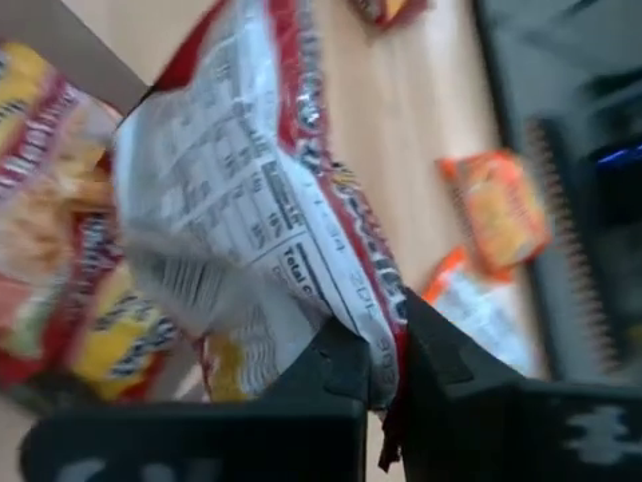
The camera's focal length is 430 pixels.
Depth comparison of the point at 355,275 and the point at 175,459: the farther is the point at 355,275.
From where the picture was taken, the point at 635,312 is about 247 centimetres away.
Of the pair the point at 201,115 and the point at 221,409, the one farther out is the point at 201,115.
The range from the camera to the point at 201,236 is 10 centimetres.
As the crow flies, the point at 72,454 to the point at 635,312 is 308 centimetres.
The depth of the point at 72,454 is 4 centimetres.
